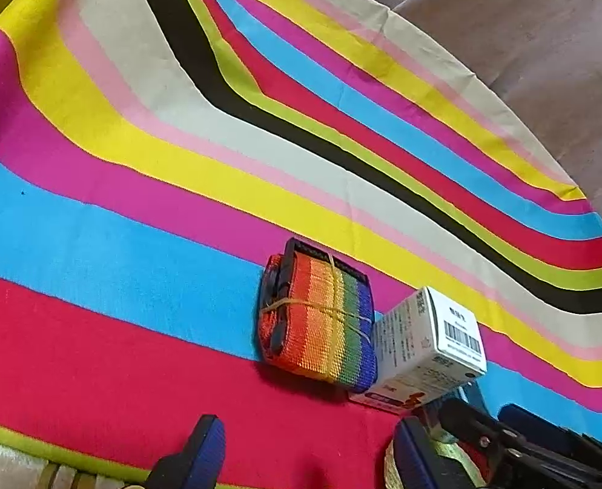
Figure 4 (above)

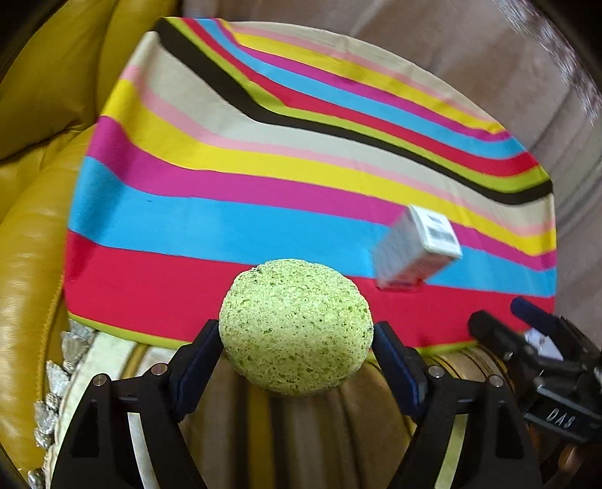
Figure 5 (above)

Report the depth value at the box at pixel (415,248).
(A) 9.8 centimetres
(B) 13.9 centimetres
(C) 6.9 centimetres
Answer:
B
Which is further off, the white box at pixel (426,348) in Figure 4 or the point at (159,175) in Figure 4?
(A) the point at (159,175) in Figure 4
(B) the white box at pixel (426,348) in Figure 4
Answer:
A
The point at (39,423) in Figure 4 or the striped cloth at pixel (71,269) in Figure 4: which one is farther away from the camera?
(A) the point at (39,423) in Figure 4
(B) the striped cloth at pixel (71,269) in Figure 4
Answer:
B
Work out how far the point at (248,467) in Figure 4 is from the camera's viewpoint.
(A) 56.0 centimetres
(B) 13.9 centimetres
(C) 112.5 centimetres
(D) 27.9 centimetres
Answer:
B
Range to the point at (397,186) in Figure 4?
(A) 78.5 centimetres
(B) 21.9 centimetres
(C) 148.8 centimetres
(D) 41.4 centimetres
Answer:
D
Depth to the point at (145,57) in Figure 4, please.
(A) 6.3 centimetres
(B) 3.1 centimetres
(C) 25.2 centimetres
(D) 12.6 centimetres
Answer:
C
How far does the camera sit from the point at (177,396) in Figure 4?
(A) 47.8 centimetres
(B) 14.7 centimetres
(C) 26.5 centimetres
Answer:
B
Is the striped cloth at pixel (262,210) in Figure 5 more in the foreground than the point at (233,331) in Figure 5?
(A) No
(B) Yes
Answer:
A
